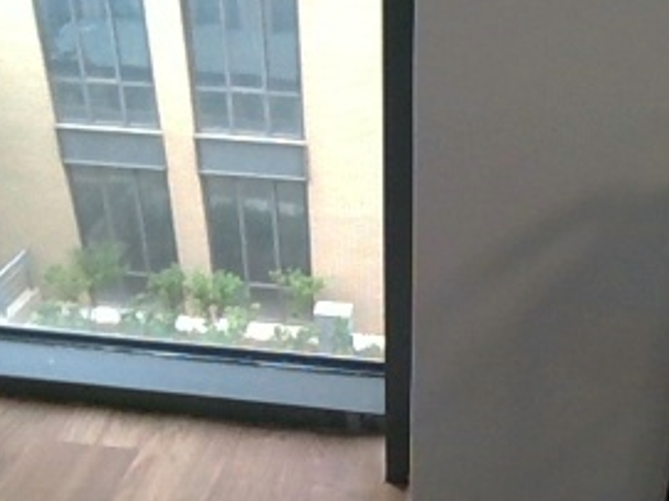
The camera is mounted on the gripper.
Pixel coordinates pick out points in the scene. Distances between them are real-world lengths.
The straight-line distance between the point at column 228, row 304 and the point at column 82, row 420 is 0.22 metres.
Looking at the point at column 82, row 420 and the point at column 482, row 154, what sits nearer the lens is the point at column 482, row 154.
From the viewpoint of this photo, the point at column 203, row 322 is 1.18 metres away.
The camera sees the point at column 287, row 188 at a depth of 1.07 metres.
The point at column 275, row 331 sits 1.16 metres from the camera.
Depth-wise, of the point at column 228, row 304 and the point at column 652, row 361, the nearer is the point at column 652, row 361.
